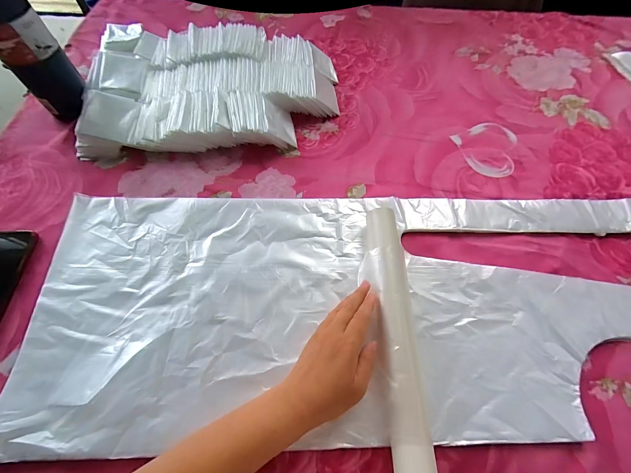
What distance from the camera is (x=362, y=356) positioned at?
298 mm

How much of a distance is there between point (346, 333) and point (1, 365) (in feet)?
1.26

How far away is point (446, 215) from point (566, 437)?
0.28 metres

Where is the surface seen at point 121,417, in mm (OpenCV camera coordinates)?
(-200, 187, 293)

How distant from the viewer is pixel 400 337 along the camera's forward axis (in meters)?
0.31

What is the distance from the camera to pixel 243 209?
0.41 meters

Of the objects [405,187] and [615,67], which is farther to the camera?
[615,67]

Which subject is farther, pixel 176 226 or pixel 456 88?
pixel 456 88

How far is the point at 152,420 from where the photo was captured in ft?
0.97

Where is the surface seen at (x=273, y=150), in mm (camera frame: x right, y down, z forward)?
(-69, -143, 472)

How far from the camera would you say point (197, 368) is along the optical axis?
31.8 centimetres

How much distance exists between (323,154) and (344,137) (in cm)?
5.4

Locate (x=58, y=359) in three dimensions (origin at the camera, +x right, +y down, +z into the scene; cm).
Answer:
(-28.6, 13.7, 31.6)

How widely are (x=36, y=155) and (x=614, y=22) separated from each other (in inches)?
48.72

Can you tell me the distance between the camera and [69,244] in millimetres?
373

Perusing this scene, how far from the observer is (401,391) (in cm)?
28.6

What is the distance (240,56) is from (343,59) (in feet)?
0.71

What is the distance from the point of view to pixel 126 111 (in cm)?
45.0

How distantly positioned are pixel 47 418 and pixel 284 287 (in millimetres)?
272

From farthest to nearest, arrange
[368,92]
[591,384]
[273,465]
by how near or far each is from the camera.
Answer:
[368,92], [591,384], [273,465]

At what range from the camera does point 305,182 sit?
17.71 inches

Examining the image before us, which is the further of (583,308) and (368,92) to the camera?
(368,92)

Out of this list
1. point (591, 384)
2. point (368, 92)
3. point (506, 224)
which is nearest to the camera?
point (591, 384)
